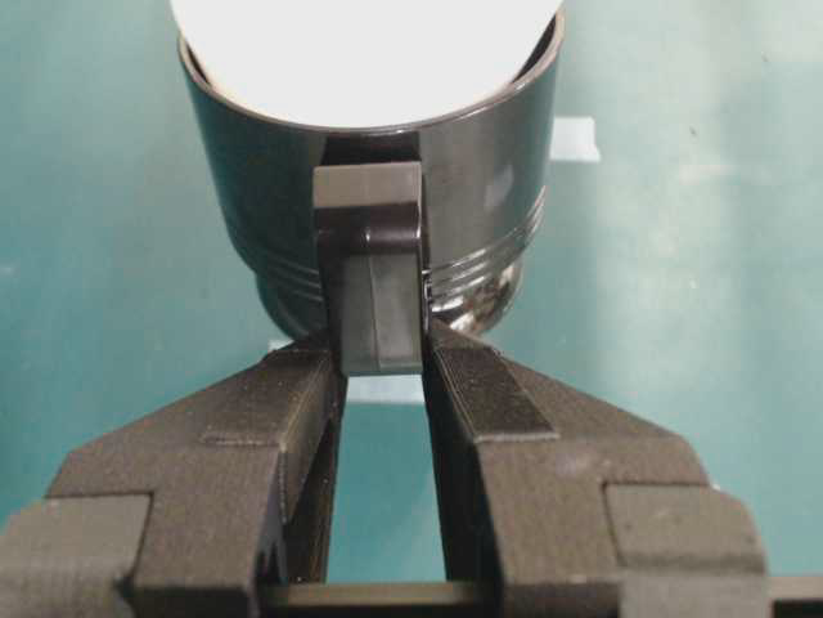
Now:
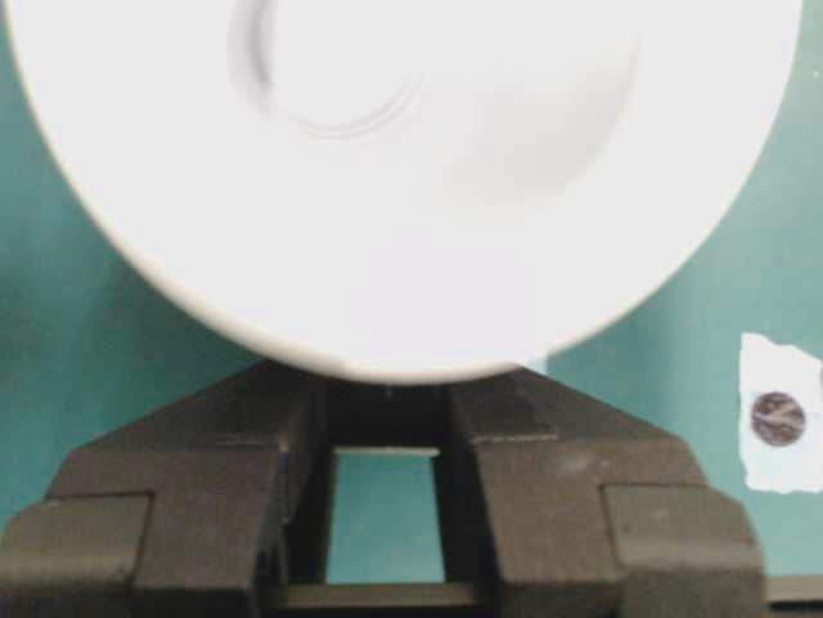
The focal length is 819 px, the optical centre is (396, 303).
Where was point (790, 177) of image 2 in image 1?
[681, 325]
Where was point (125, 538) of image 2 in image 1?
on the gripper
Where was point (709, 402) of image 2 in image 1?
hidden
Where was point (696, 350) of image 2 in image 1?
hidden
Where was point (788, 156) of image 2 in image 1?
[678, 311]
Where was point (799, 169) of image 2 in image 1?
[687, 320]
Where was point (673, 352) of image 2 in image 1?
hidden
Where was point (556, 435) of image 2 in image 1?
on the gripper
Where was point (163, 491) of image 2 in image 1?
on the gripper
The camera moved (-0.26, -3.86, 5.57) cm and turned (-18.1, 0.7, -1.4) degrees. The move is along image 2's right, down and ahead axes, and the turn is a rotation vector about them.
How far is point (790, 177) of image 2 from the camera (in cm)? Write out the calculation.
Match in image 1: (681, 325)
Lens distortion: small
Corrected for the turn = (681, 325) rotated by (18.1, -0.7, 1.4) degrees = (684, 67)
Disparity in y = 67 - 177 = -110 px
Pixels from centre = 67 - 303 = -236 px
Depth = (focal length * move down - pixels from centre * move ahead) / disparity = (819 * (-3.86) - (-236) * 5.57) / (-110) = (-3161.34 - (-1314.52)) / (-110) = -1846.82 / (-110) = 16.8 cm
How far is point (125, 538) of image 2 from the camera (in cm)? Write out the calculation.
Match in image 1: it moves with the camera, so can't triangulate
Depth ≈ 7.2 cm
